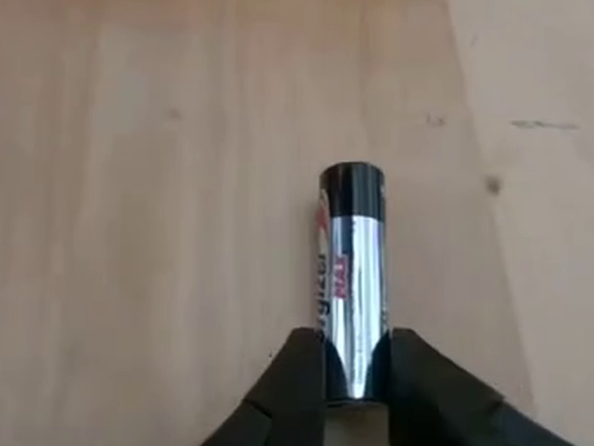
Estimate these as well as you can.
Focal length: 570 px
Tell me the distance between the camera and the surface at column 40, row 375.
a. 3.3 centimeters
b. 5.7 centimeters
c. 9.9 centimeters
c. 9.9 centimeters
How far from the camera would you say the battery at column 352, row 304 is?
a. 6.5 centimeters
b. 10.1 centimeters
b. 10.1 centimeters
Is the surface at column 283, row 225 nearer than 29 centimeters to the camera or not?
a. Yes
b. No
a. Yes
